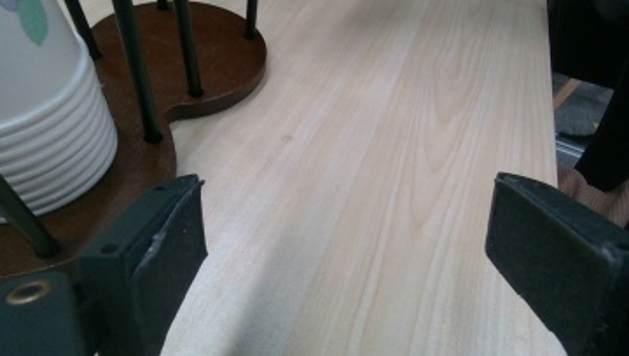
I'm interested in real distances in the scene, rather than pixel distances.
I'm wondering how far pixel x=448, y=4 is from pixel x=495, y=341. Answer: Approximately 28.7 centimeters
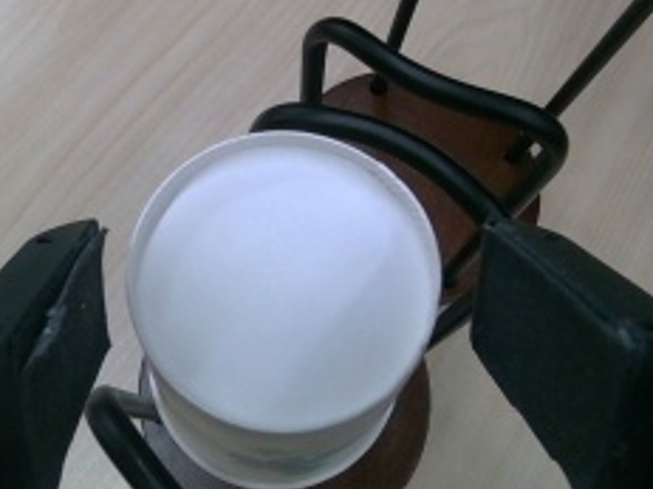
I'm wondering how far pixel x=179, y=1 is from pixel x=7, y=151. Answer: Approximately 11.3 centimeters
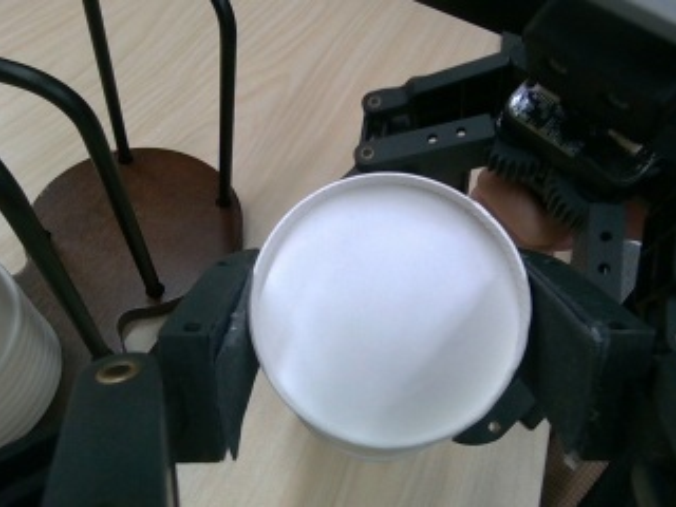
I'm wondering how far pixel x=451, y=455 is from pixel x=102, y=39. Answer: Approximately 24.7 centimeters
